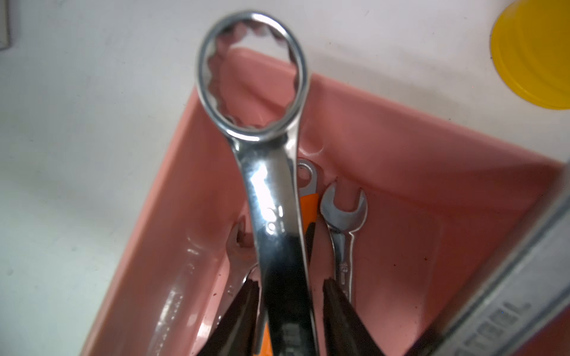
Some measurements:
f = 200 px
Centering the tool tip on the small thin wrench at (345, 223) calls for a sideways translation of 41 millimetres right.
The z-distance from the camera to the small thin wrench at (345, 223) is 139 millimetres.
